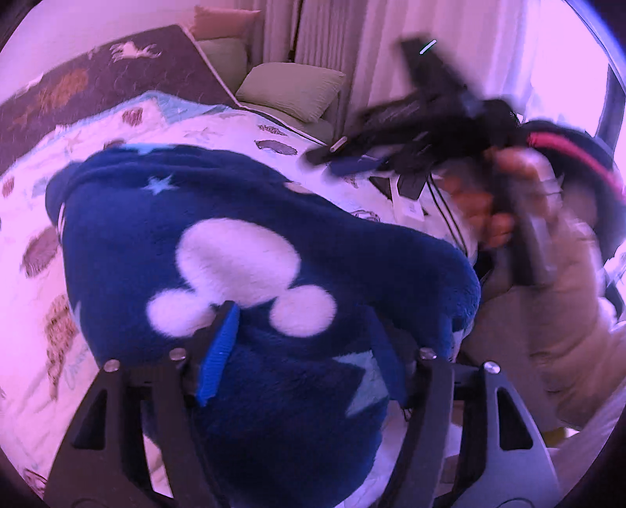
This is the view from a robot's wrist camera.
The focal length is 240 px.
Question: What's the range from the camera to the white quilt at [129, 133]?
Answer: Around 58.2 cm.

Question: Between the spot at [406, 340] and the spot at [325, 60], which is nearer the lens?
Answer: Looks like the spot at [406, 340].

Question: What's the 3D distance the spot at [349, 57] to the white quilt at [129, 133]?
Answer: 98.4 cm or so.

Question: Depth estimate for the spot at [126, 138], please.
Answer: 56.8 cm, roughly.

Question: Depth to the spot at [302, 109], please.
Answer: Approximately 83.3 cm.

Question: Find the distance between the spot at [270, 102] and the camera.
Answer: That's 89.8 cm.

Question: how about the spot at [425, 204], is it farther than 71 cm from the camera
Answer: no

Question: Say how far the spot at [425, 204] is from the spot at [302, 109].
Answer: 67.4 cm

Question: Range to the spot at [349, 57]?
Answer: Maybe 85.7 cm.

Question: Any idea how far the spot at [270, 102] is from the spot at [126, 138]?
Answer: Somewhere around 60.8 cm.

